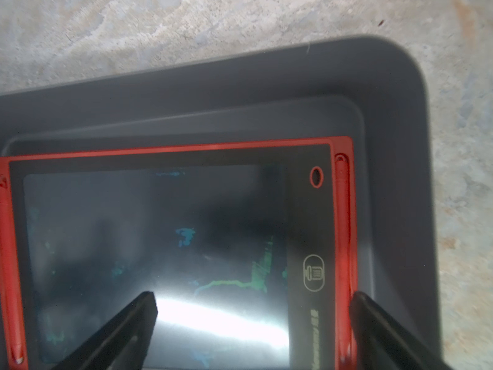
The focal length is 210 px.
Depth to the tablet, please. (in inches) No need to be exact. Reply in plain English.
About 5 in.
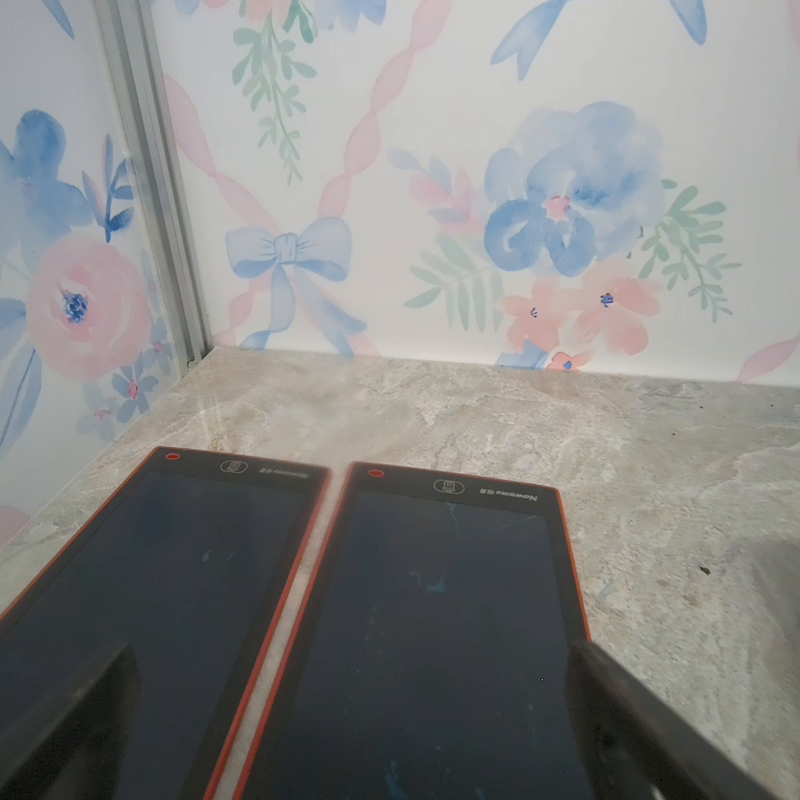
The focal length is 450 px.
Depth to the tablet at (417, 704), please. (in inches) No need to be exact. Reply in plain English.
About 8 in.
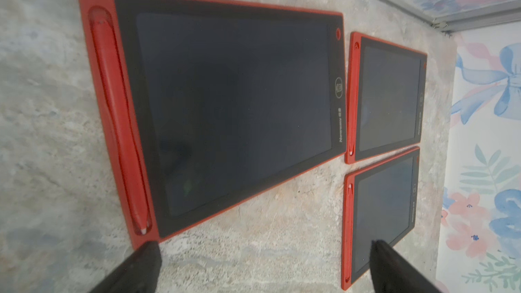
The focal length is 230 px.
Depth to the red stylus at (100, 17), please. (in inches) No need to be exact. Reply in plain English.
About 5 in.
